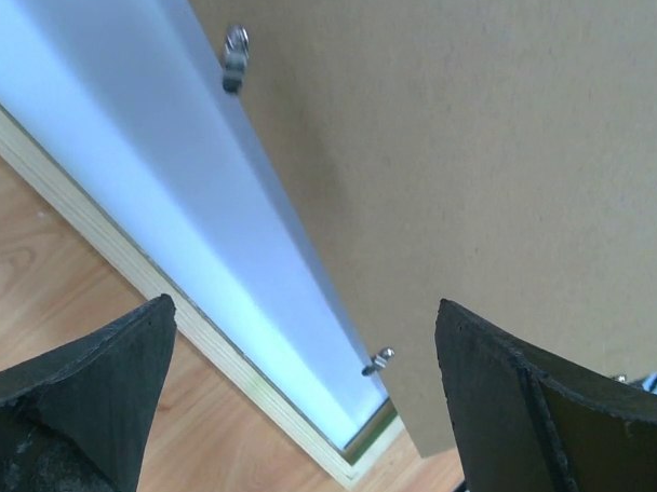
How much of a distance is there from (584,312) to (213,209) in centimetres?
22.2

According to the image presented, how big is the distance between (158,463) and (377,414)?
0.17 meters

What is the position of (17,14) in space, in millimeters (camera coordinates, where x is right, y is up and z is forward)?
(-157, 117, 228)

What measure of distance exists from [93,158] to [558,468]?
0.26 metres

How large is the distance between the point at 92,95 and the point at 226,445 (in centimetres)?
23.8

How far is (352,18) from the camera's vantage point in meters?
0.16

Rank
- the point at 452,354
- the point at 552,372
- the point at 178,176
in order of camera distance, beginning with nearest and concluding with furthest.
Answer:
1. the point at 552,372
2. the point at 452,354
3. the point at 178,176

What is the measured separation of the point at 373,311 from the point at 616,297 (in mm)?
134

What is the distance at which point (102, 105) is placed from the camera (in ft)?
0.83

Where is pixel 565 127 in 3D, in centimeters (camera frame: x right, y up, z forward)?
(9.6, 4.8, 19.4)

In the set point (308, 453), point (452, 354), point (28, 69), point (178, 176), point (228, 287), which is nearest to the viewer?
point (452, 354)

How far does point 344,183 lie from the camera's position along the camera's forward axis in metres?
0.20

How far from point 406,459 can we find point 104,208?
315 millimetres

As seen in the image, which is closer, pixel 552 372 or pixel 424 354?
pixel 552 372

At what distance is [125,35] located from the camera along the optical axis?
0.25m

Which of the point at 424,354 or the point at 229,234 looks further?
the point at 229,234

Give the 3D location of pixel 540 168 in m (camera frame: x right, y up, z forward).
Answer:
(0.091, 0.033, 0.204)

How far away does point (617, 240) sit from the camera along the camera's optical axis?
0.770 ft

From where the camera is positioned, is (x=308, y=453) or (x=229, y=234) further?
(x=308, y=453)

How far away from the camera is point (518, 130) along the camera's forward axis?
0.627ft

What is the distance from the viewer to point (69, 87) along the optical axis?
24.3 centimetres

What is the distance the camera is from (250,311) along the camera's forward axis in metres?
0.31

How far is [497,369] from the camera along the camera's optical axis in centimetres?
10.2
